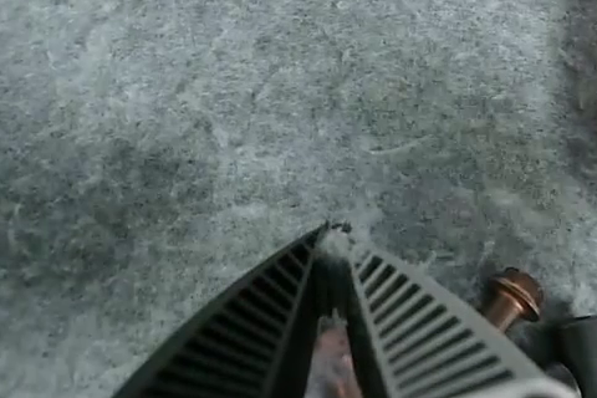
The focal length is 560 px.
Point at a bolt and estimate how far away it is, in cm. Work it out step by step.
Position in the image: (515, 296)
Endpoints: (488, 289), (539, 314)
Apparent size = sqrt((539 - 488)^2 + (314 - 289)^2) = 57 px
True size ≈ 1.8 cm
Distance from the camera = focal length * true size / apparent size = 560 * 1.8 / 57 = 17.7 cm
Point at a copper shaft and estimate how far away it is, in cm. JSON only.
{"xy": [343, 389], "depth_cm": 17.2}
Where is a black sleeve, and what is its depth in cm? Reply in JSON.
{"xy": [593, 365], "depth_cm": 17.8}
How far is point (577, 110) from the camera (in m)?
0.227
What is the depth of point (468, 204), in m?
0.202
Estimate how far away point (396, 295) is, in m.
0.099
